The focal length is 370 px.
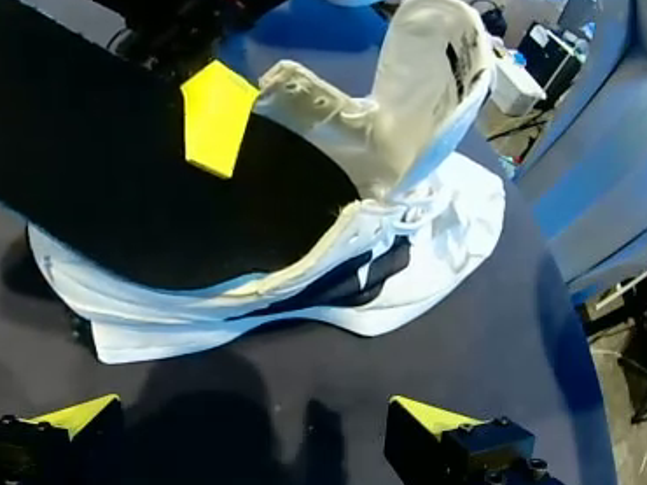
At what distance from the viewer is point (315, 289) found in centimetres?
17.0

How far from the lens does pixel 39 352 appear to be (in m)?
0.157

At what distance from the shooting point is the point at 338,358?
21.0 cm

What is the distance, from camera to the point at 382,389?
0.208 metres

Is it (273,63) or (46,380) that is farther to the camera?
(273,63)

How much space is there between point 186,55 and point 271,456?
0.662 ft

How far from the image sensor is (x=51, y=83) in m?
0.072

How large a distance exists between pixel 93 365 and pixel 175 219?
0.120 metres

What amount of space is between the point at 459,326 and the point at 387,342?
6.0 centimetres

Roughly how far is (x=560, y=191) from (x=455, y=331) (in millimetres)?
468

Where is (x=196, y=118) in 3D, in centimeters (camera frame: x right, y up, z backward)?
(-4.3, 4.5, -12.0)

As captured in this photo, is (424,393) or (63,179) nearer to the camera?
(63,179)

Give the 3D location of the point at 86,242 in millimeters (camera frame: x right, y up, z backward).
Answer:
(-63, 1, -85)

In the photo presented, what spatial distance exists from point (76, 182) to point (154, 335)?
109 mm

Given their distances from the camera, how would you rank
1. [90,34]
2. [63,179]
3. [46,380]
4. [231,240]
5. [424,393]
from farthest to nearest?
[90,34] → [424,393] → [46,380] → [231,240] → [63,179]

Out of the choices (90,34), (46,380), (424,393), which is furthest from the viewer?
(90,34)

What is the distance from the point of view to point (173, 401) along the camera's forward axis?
0.171 metres

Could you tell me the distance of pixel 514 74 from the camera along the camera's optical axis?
73.15 inches

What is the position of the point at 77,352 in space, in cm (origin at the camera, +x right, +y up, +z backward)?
(-13.5, -6.1, -16.6)

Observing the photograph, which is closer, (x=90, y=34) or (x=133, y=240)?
(x=133, y=240)

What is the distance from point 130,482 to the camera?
0.466ft

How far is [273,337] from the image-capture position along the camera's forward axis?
206 millimetres

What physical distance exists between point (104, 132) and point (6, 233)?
0.178 meters
